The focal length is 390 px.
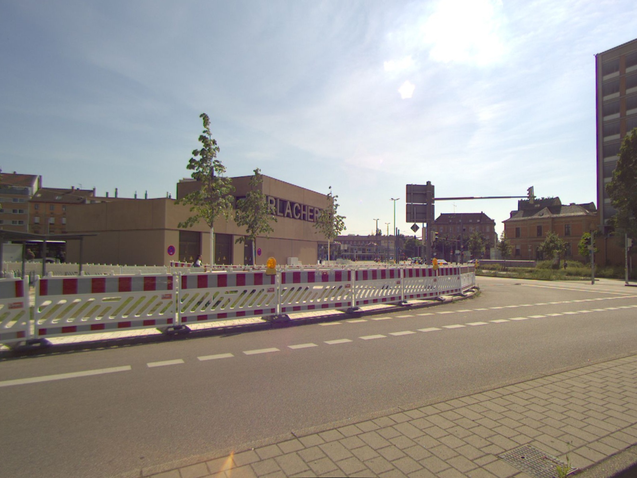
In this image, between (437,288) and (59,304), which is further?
(59,304)

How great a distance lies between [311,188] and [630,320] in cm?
3146

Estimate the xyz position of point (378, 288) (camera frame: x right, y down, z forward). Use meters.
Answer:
(2.65, 2.10, 17.36)

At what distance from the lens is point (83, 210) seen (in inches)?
1016

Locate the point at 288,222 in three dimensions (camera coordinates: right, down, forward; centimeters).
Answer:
(-260, -138, 3420)

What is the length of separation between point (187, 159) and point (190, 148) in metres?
0.60

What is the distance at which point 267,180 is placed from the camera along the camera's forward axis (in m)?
31.5

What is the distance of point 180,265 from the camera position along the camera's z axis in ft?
64.1

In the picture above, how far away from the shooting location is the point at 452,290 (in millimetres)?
14432

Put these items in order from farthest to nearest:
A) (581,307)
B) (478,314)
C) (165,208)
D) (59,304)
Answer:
1. (165,208)
2. (59,304)
3. (581,307)
4. (478,314)

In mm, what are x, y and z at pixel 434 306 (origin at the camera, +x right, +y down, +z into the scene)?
(3340, 1854, 11079)

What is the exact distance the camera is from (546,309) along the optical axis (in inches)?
399

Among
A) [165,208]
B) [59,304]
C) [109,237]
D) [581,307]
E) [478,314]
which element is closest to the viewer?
[478,314]

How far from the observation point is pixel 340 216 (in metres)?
25.7

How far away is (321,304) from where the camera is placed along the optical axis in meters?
9.49

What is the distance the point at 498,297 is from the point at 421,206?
1219 centimetres

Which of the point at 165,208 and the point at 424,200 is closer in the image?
the point at 165,208

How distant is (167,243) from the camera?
22.8m

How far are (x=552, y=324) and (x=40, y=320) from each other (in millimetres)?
11083

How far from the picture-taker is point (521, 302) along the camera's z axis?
1172cm

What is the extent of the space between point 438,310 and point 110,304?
443 inches

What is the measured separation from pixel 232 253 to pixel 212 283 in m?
20.0

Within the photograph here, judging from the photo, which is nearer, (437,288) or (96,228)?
(437,288)
